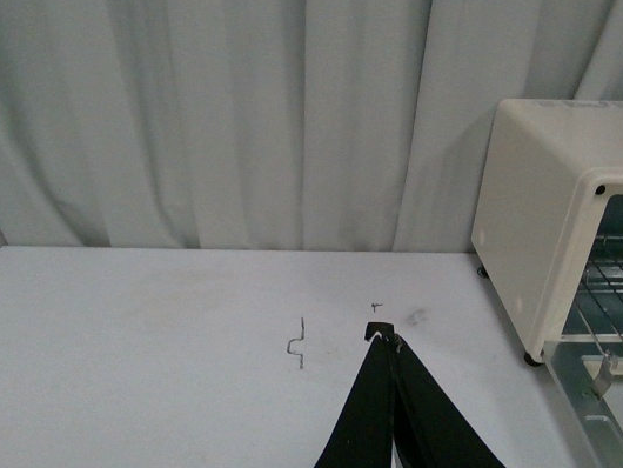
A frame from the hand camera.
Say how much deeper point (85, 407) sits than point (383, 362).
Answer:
Something like 324 mm.
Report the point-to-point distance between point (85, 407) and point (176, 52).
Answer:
That's roughly 338 mm.
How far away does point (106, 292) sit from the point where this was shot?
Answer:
The camera is 546 mm from point (106, 292).
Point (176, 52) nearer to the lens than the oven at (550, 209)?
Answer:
No
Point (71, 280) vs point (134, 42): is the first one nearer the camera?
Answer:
No
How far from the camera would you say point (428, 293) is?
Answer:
That's 535 mm.
